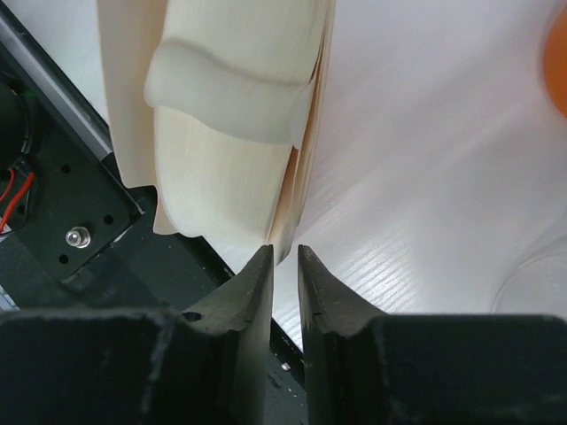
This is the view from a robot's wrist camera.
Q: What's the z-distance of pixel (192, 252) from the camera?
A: It's roughly 220 millimetres from the lens.
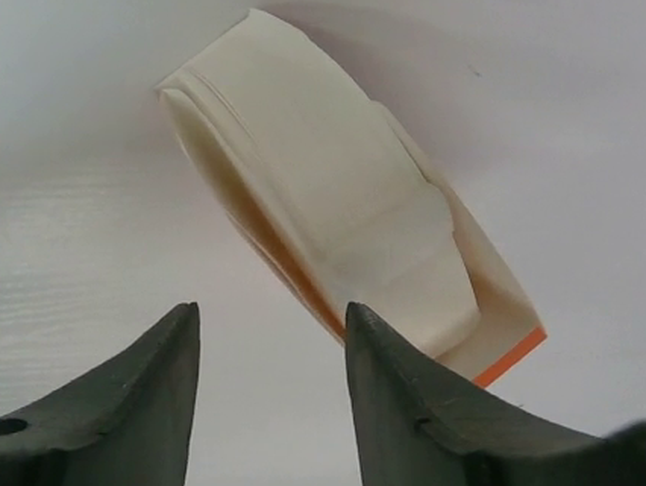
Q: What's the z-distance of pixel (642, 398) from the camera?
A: It's roughly 492 millimetres from the lens.
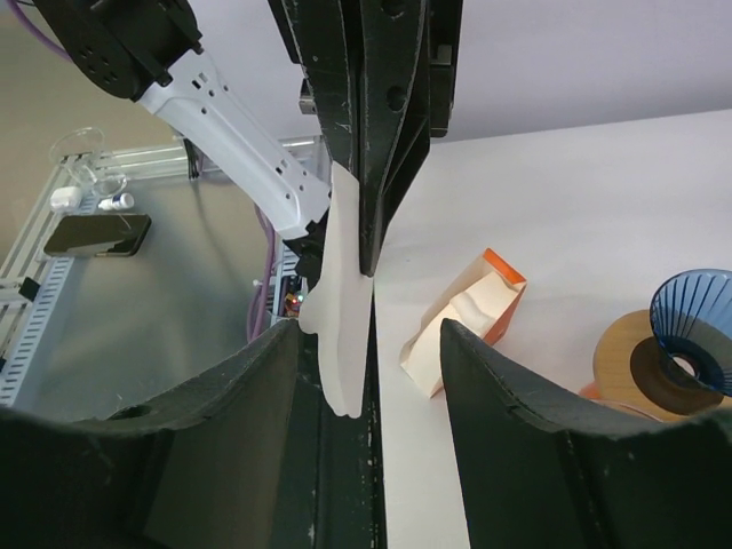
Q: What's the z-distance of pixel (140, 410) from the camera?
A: It's roughly 77 millimetres from the lens.
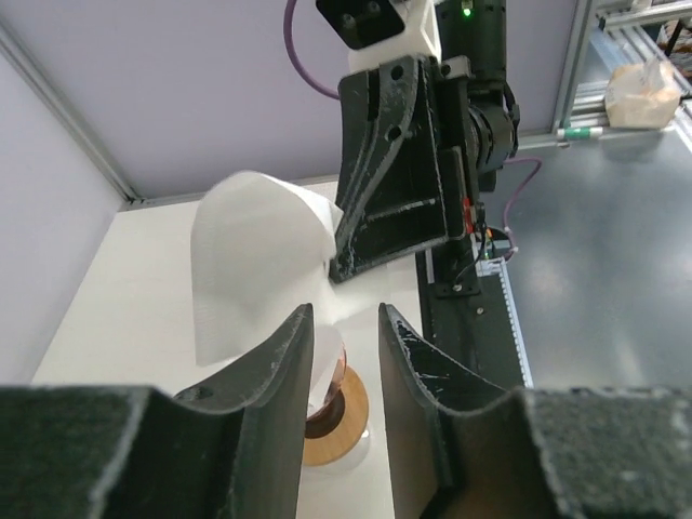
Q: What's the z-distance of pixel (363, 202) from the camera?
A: It's roughly 207 millimetres from the lens.
